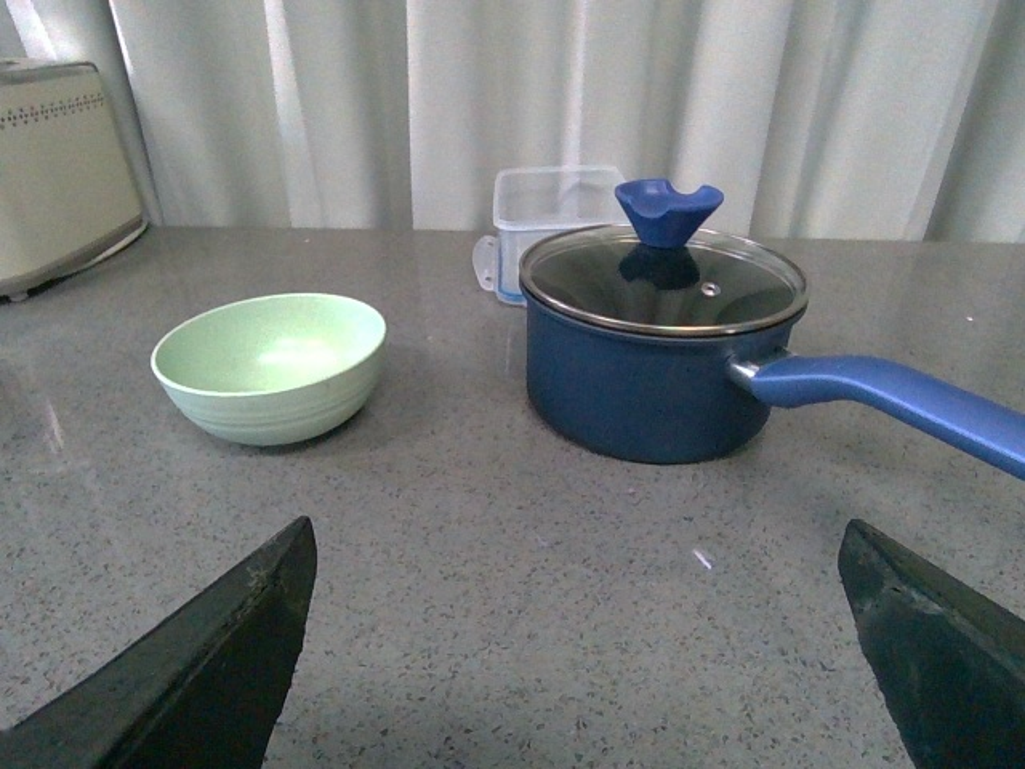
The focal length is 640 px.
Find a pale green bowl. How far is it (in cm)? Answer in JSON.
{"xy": [265, 369], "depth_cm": 42.9}
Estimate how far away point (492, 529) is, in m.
0.320
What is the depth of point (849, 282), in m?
0.617
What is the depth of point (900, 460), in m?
0.368
